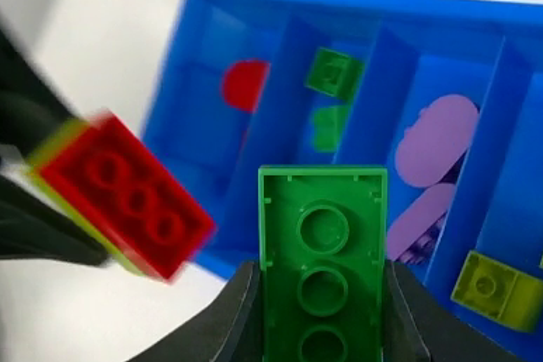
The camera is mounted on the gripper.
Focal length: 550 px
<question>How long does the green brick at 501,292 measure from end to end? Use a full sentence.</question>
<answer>A ruler laid along the green brick at 501,292 would read about 5 cm.</answer>
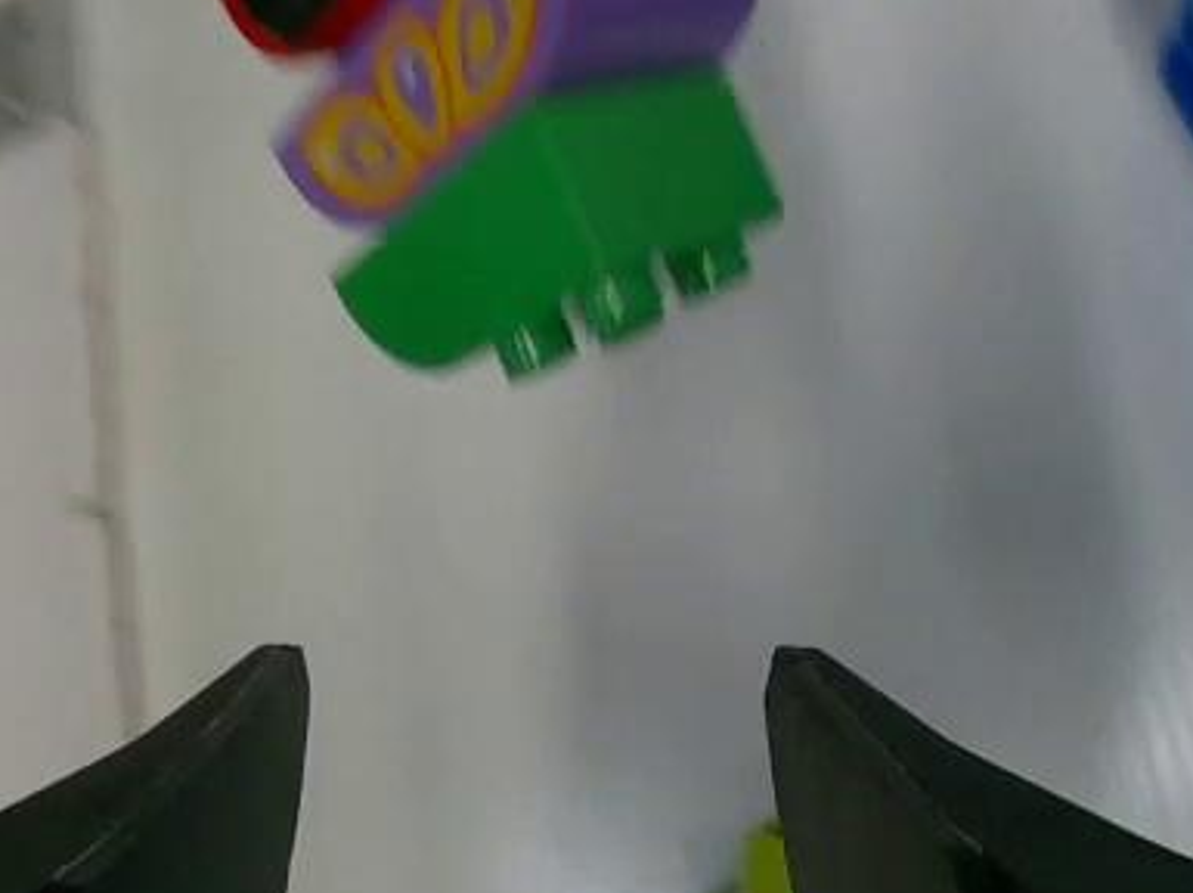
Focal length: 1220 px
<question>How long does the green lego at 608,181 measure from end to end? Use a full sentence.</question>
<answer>A ruler laid along the green lego at 608,181 would read about 5 cm.</answer>
